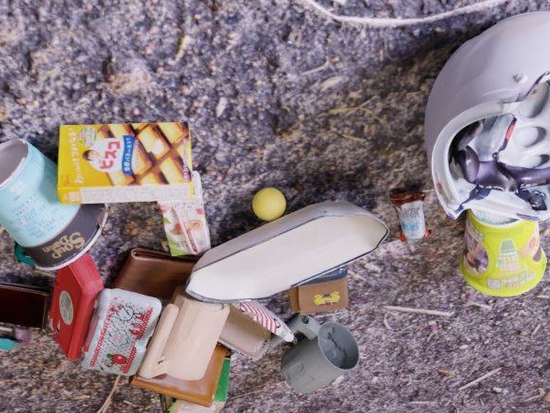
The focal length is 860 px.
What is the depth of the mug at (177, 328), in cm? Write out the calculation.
Edges: (182, 287), (147, 378)
Physical size ≈ 12.9 cm
Size in the image = √((182 - 147)² + (378 - 287)²) = 97 px
Depth = focal length × physical size / size in the image = 860 × 12.9 / 97 = 114.4 cm
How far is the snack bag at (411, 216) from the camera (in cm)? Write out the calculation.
Edges: (406, 191), (410, 241)
Physical size ≈ 6.4 cm
Size in the image = √((410 - 406)² + (241 - 191)²) = 50 px
Depth = focal length × physical size / size in the image = 860 × 6.4 / 50 = 110.1 cm
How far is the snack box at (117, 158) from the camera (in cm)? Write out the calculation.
Edges: (57, 165), (192, 161)
Physical size ≈ 14.3 cm
Size in the image = √((192 - 57)² + (165 - 161)²) = 135 px
Depth = focal length × physical size / size in the image = 860 × 14.3 / 135 = 91.1 cm
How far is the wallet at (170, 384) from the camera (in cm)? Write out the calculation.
Edges: (131, 384), (226, 349)
Physical size ≈ 15.0 cm
Size in the image = √((226 - 131)² + (384 - 349)²) = 101 px
Depth = focal length × physical size / size in the image = 860 × 15.0 / 101 = 127.7 cm
